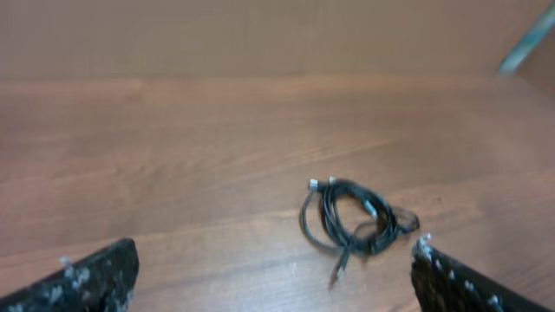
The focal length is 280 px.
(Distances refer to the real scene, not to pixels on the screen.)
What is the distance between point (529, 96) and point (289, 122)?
767mm

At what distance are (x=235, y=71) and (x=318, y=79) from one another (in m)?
0.209

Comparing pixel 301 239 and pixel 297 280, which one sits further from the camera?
pixel 301 239

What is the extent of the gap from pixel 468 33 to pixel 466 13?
69 millimetres

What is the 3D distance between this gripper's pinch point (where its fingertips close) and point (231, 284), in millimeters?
291

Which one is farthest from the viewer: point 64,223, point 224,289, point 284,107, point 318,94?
point 318,94

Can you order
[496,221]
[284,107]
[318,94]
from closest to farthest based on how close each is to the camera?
1. [496,221]
2. [284,107]
3. [318,94]

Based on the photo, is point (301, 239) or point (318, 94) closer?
point (301, 239)

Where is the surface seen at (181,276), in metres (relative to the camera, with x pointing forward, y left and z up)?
(0.349, 0.120, -0.149)

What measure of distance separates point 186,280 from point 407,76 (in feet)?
2.487

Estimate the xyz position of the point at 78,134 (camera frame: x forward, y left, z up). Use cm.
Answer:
(47.8, 34.2, 3.8)

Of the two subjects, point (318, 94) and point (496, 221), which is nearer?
point (496, 221)

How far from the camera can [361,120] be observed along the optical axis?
0.619 meters

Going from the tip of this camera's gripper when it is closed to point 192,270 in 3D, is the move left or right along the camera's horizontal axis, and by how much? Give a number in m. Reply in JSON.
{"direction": "left", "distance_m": 0.108}

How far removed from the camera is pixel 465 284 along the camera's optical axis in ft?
0.228

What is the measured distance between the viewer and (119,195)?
1.349 feet

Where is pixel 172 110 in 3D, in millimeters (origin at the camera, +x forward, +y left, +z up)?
(553, 209, 91)

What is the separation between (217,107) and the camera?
1.902 feet

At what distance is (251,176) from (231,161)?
4.6 centimetres

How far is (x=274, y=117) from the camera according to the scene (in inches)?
22.94

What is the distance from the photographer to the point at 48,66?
0.546 meters

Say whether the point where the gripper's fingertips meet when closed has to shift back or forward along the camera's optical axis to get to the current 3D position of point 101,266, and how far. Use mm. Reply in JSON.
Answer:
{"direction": "back", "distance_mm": 19}

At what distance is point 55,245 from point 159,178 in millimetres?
150

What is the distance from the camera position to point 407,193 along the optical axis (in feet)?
1.625

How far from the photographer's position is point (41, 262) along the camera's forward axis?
1.100 feet

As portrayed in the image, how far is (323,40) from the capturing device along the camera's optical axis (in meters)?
0.665

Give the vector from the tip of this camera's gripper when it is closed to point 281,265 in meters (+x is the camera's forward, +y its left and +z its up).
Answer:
(0.281, -0.005, -0.112)
